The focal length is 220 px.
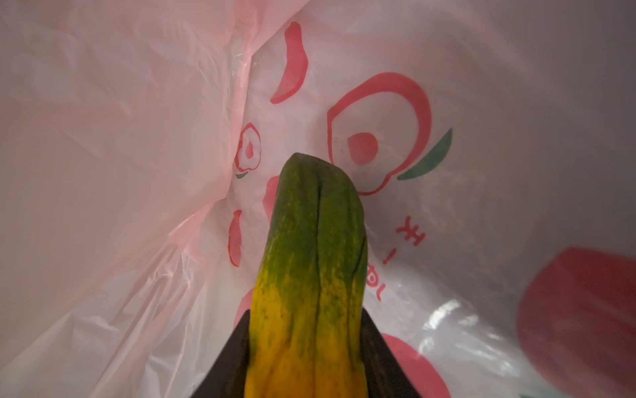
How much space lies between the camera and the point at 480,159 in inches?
3.70

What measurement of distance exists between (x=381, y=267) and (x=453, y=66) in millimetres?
101

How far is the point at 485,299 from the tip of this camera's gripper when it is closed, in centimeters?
7.7

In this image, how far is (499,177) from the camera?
9.0 cm

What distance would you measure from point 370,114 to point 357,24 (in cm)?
5.0

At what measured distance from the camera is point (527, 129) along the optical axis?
8.3 cm

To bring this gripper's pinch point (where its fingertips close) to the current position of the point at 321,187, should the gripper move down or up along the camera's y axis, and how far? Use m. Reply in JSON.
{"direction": "up", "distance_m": 0.053}

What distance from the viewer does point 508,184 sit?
88mm

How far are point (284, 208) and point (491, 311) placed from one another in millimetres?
96

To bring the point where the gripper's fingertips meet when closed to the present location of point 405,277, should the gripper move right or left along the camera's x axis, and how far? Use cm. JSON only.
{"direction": "right", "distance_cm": 5.2}

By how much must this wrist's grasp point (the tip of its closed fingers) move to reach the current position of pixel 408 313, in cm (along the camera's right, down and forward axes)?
(5.4, 1.0, 2.5)

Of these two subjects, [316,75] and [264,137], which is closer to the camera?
[316,75]

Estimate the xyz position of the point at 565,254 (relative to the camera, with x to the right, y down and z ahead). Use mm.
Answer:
(90, 20, 78)

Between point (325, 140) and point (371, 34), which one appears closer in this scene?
point (371, 34)

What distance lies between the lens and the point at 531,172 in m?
0.083

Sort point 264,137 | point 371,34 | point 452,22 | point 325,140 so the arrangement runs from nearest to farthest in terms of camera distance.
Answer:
point 452,22
point 371,34
point 325,140
point 264,137

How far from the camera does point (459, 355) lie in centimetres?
10.3

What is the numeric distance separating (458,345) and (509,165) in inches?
3.07

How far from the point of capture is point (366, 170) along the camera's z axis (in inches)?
5.22

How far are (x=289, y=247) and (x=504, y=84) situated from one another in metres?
0.102

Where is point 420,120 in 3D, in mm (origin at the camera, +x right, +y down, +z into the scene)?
(54, -33, 110)

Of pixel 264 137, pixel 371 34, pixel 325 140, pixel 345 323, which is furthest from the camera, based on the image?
pixel 264 137

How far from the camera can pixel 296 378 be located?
0.064 meters

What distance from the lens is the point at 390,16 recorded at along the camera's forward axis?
11.6 centimetres

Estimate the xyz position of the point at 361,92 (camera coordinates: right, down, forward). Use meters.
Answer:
(0.030, -0.056, 0.132)

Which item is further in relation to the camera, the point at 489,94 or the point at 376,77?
the point at 376,77
